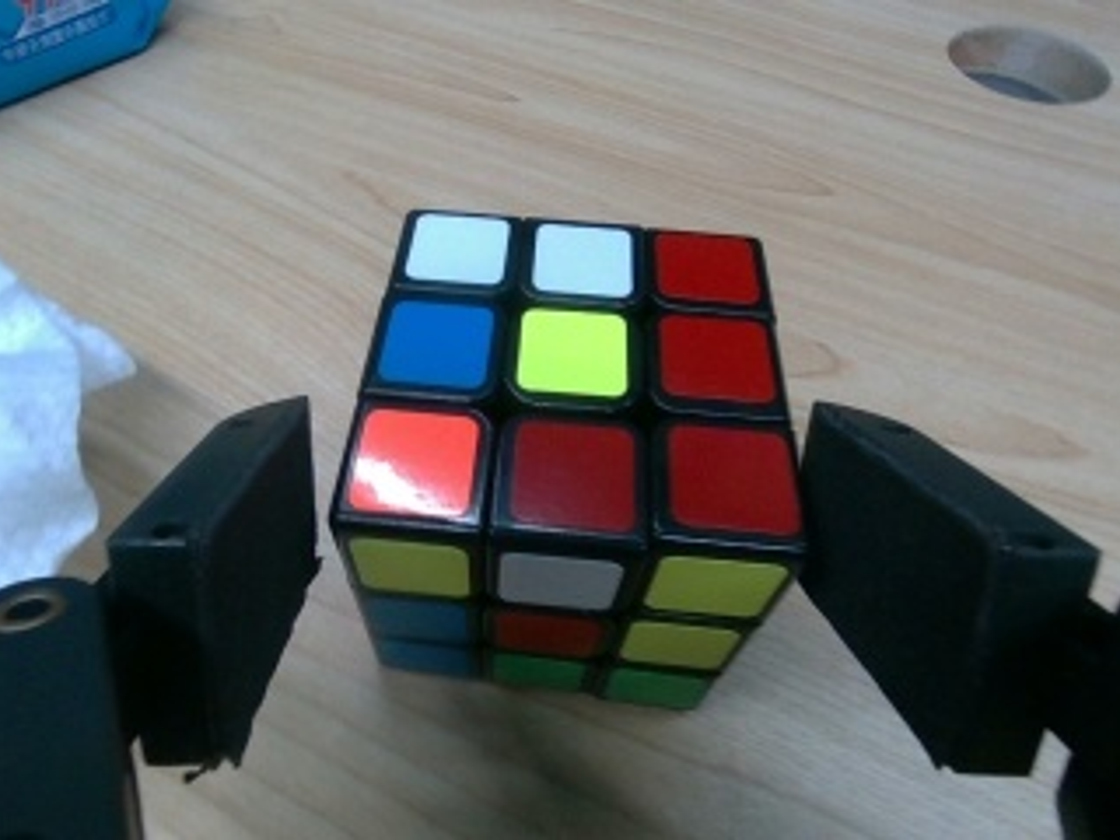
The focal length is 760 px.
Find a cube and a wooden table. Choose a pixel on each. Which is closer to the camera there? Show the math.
Cube: pixel (575, 435), depth ~ 8.5 cm
Wooden table: pixel (964, 264), depth ~ 19.4 cm
Depths: 8.5 < 19.4
Closer: cube
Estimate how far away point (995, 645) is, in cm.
6.8
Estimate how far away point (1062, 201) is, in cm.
20.9
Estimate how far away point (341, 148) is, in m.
0.223
